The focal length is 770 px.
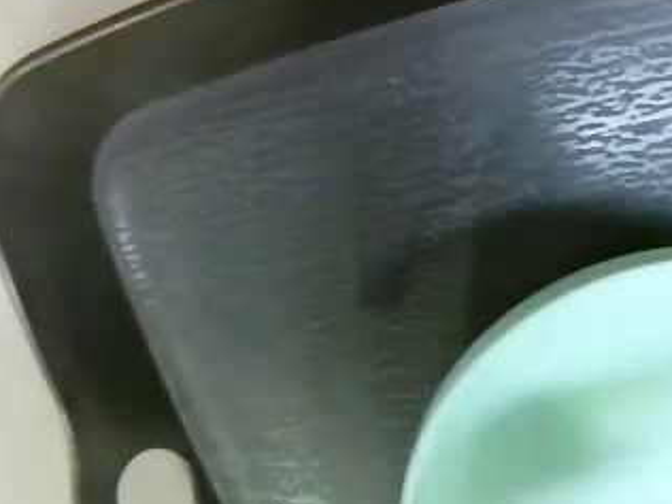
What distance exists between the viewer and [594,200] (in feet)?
0.611

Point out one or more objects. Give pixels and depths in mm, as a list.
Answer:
- bowl (664, 468): 183 mm

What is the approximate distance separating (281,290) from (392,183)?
1.55 inches

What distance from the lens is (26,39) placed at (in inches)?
7.47

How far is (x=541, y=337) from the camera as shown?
17.2cm

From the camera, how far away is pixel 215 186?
0.626 ft

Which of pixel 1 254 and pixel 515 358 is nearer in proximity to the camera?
pixel 515 358

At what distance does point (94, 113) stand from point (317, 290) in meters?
0.073

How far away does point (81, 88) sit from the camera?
0.188 metres

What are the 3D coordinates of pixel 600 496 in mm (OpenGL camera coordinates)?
(67, -65, -186)

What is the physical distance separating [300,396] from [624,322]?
0.285 feet

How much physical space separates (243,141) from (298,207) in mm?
21

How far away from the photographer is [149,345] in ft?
0.674

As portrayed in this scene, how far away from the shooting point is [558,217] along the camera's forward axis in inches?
7.41

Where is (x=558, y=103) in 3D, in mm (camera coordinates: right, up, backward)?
(54, 36, -179)

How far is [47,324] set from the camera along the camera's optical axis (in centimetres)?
20.8
